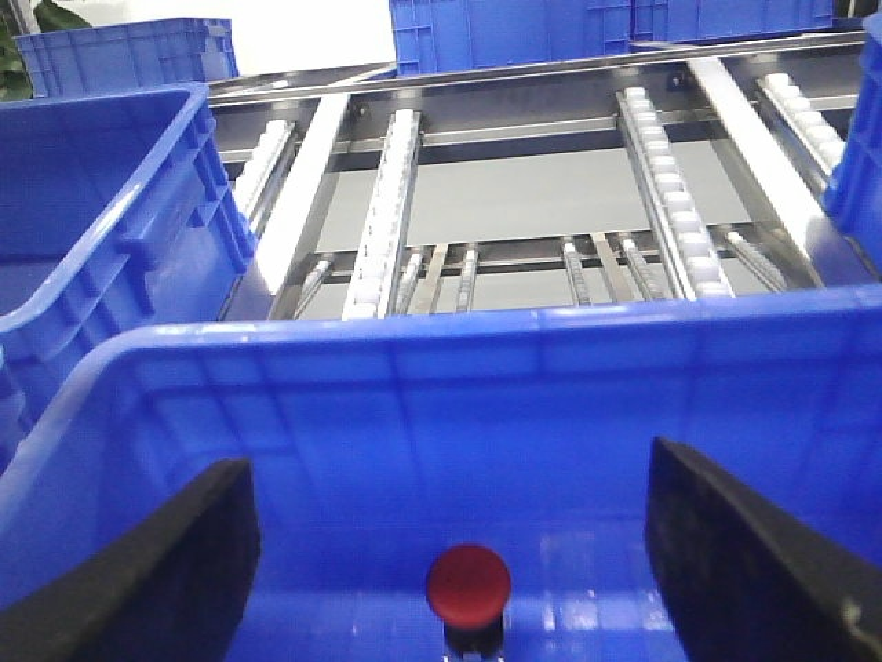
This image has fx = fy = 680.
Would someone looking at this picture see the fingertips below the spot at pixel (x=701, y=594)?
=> No.
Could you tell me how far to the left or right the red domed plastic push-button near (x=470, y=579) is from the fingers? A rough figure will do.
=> Right by 1 centimetre.
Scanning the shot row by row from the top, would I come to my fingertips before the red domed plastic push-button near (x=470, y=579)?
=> Yes.
